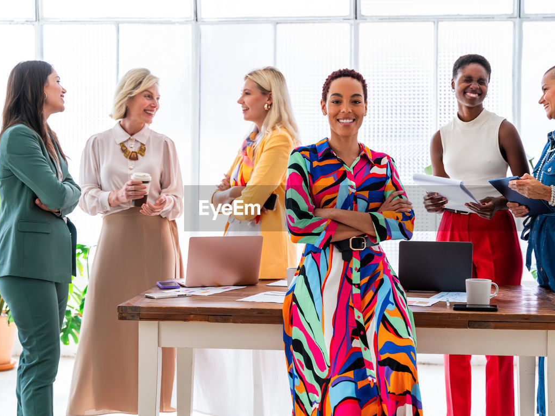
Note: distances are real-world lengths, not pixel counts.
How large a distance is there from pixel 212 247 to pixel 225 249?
6 cm

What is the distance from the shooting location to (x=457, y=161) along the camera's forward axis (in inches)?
106

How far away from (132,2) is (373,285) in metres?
3.60

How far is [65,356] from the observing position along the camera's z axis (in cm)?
459

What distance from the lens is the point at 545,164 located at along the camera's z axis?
2.47 m

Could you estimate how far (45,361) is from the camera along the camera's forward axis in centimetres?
238

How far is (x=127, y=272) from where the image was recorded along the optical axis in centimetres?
298

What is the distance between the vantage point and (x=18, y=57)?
462 centimetres

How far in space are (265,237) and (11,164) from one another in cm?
121

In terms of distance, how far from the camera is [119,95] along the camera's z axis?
9.97 feet

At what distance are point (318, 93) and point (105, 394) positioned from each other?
8.77ft

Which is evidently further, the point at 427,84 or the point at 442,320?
the point at 427,84

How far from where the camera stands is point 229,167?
4.60m

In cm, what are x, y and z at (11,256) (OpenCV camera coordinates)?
(-109, 20, 234)

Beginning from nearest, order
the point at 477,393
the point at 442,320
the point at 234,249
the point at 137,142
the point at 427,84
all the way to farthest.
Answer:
the point at 442,320 < the point at 234,249 < the point at 137,142 < the point at 477,393 < the point at 427,84

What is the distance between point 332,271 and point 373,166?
1.32ft

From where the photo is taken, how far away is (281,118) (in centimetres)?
294

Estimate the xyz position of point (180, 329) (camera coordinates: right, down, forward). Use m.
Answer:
(-0.34, 0.42, 1.97)

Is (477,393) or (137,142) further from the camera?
(477,393)

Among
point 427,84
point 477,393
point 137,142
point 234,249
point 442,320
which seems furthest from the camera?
point 427,84

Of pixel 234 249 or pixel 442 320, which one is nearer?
pixel 442 320

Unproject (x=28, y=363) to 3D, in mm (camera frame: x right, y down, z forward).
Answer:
(-1032, 648, 2363)

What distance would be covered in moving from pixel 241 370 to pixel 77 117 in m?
2.63
